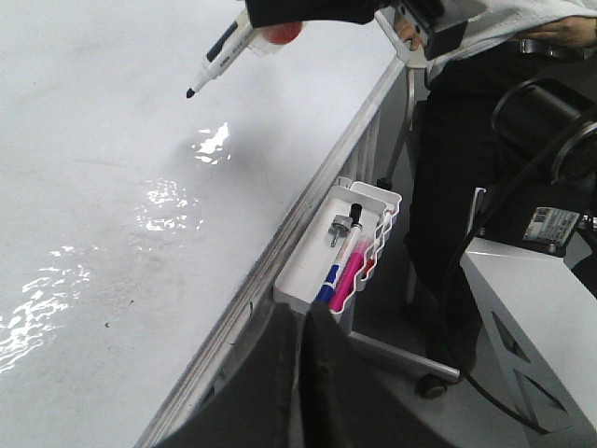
In this picture, how far from the camera is point (381,304), in m?
=> Depth: 1.351 metres.
Verify: point (404,342) has smaller depth from the camera than point (42,27). Yes or no?
=> no
I want the one farther from the camera, point (165,177) or point (261,87).
=> Point (261,87) is the farther one.
Of the two, point (352,75) and point (104,375), which is closest to the camera?
=> Point (104,375) is closer to the camera.
Please compute the straight-line distance between point (381,304) and point (404,342). Report lengths in m.
=> ~0.127 metres
Checking: how far is point (165,177) from point (352,75), in m?
=> Best guess: 0.291 metres.
Judging from the image, how far is point (104,375) from point (261,87), in m?
=> About 0.265 metres.
